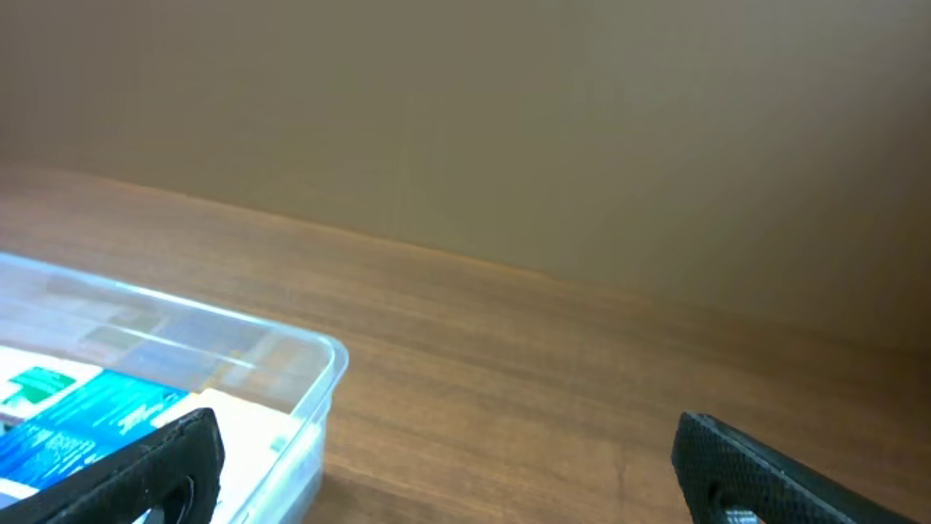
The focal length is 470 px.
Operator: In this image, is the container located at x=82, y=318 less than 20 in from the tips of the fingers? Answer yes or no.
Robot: yes
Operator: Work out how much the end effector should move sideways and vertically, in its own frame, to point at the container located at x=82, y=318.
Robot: 9.9 in to the left, 3.6 in down
